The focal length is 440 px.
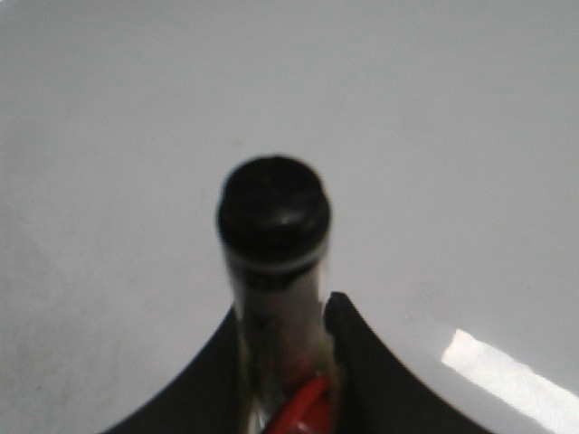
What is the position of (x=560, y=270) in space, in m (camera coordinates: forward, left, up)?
(0.208, -0.125, -0.029)

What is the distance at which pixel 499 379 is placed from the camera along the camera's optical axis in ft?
0.617

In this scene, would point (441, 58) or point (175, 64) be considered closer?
point (441, 58)

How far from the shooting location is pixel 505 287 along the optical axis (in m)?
0.209

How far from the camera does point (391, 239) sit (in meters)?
0.234

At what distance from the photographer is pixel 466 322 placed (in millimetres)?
204

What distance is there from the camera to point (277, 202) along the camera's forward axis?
0.072m

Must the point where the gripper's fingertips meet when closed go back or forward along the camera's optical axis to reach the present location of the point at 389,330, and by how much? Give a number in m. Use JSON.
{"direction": "forward", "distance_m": 0.091}

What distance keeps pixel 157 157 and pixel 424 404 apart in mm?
272

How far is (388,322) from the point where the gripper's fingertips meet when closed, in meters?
0.105

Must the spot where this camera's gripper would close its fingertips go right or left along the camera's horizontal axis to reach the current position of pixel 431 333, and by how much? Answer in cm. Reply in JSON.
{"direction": "right", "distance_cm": 6.3}

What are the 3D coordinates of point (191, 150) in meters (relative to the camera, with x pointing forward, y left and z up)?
(0.304, 0.070, 0.039)

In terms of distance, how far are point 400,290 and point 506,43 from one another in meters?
0.189

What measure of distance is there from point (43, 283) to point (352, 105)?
0.219 meters

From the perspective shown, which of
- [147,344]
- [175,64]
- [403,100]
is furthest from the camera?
[175,64]

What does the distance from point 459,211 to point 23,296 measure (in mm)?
250

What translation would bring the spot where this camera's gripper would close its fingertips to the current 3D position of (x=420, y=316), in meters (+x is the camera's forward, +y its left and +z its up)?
(0.092, -0.059, -0.020)

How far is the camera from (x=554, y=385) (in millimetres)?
183

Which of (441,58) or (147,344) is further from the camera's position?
(441,58)

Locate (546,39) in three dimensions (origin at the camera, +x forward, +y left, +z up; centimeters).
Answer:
(28.8, -16.4, 10.9)

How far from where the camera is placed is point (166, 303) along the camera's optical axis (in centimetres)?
23.8

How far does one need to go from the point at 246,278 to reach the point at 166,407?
0.97 inches

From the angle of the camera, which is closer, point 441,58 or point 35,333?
point 35,333

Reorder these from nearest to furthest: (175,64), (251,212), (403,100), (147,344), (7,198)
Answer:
(251,212) → (147,344) → (403,100) → (7,198) → (175,64)

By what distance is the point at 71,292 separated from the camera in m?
0.253

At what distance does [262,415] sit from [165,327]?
0.168 m

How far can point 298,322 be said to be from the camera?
3.64 inches
